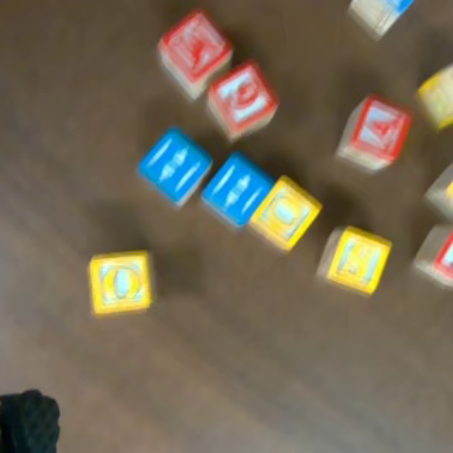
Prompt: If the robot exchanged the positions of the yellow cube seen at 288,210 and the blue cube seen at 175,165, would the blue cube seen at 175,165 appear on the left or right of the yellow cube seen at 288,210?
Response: right

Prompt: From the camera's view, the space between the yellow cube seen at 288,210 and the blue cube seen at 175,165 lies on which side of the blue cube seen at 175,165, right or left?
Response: right

